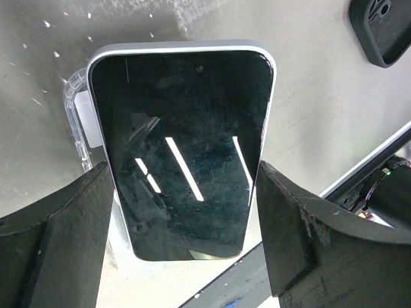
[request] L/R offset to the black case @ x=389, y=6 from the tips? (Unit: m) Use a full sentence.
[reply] Taken left-right from the claw, the black case @ x=389, y=6 is located 0.136 m to the right.
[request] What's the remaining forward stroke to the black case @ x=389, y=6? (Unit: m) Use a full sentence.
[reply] Moving straight along its axis, the tool tip reaches the level of the black case @ x=389, y=6 after 0.110 m.
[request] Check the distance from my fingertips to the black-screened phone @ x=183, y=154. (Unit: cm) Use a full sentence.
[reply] Right now, the black-screened phone @ x=183, y=154 is 2.0 cm from the gripper tips.
